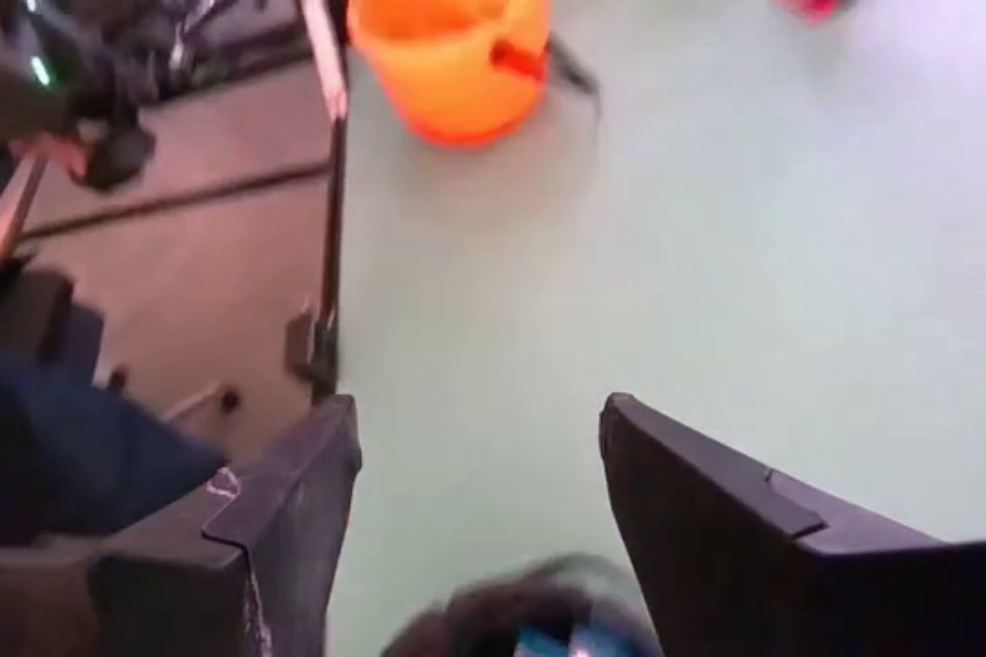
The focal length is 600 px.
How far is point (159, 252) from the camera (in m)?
1.941
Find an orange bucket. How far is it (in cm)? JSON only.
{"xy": [455, 52], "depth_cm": 47.7}
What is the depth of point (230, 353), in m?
1.658
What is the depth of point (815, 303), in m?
0.435
